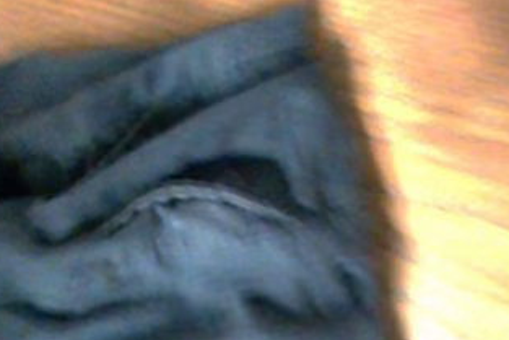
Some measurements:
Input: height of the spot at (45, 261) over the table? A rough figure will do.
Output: 15 millimeters
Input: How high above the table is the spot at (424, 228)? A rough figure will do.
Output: 0 millimeters
